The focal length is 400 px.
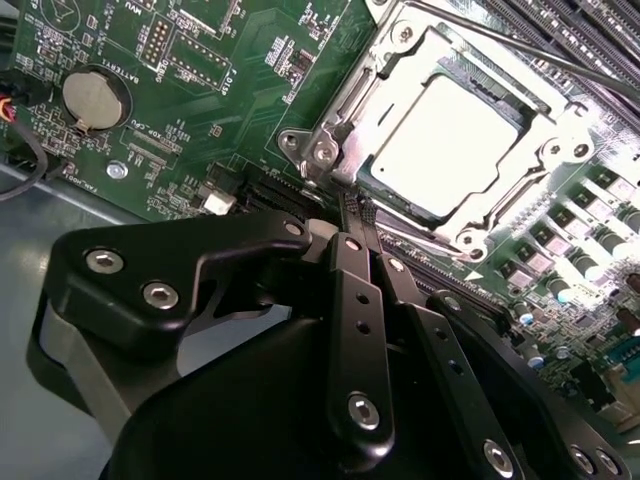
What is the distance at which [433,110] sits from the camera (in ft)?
0.441

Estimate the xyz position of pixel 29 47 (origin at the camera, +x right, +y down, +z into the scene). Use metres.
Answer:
(-0.098, -0.064, 0.133)

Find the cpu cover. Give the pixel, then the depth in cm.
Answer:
(560, 124), 14.1 cm

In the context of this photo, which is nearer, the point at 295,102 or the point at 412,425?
the point at 412,425

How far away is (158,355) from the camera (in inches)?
2.81

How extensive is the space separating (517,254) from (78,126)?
182 mm

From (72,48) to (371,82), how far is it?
0.334 feet

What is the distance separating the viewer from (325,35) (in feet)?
0.425

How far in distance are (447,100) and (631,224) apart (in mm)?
100

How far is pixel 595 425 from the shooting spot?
20.3 cm

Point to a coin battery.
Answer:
[96,98]

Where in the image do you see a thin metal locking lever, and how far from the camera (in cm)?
(505,41), 12.7 cm

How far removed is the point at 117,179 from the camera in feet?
0.518

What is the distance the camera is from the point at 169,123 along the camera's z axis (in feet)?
0.478

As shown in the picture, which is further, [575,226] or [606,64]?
[575,226]

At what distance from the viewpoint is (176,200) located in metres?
0.163

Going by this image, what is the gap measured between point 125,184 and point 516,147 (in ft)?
0.494

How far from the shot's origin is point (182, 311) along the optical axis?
72 mm

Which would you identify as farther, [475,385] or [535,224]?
[535,224]

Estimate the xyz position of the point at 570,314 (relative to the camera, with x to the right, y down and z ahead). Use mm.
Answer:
(124, 38, 193)
